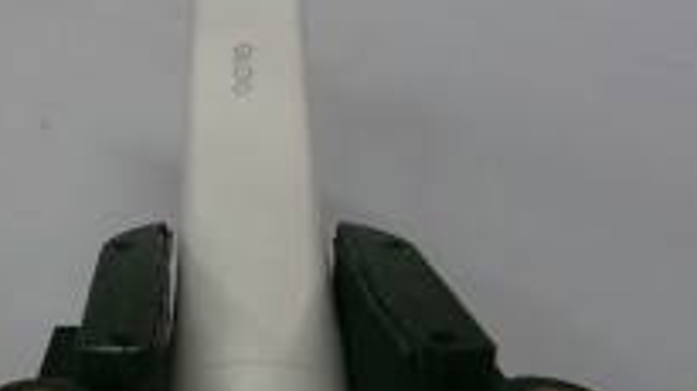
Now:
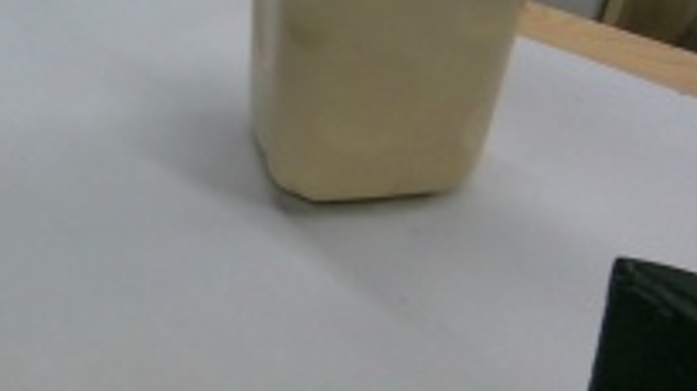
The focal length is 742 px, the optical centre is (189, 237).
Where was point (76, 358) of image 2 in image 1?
out of view
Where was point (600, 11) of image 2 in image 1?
out of view
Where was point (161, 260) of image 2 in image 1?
out of view
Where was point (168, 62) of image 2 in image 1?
out of view
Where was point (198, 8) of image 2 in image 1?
out of view
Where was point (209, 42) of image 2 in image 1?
out of view
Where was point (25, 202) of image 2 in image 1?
out of view
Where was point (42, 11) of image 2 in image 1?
out of view
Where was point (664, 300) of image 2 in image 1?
on the gripper
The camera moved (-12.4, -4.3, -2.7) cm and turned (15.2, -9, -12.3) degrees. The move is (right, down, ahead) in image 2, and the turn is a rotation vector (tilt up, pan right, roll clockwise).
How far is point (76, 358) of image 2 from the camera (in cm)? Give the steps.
In image 1: out of view, so can't triangulate
Depth by eye ≈ 23.2 cm
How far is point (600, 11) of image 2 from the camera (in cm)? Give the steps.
In image 1: out of view, so can't triangulate
Depth by eye ≈ 133.0 cm
